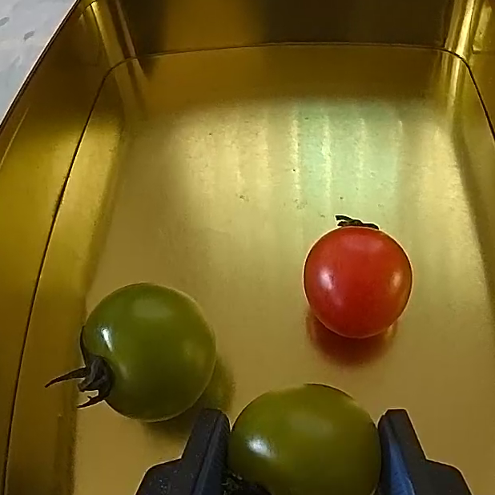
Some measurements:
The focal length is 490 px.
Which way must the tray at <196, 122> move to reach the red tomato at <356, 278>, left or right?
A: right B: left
A
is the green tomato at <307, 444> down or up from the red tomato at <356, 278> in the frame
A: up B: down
B
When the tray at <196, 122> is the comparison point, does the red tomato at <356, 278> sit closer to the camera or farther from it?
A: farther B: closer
B
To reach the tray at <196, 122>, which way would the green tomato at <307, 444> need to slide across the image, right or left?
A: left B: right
A
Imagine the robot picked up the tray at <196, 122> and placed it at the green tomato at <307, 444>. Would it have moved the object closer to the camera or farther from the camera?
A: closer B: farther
A
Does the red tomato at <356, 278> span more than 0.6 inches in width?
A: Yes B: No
A
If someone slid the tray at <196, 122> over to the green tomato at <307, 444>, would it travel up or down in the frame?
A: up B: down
B
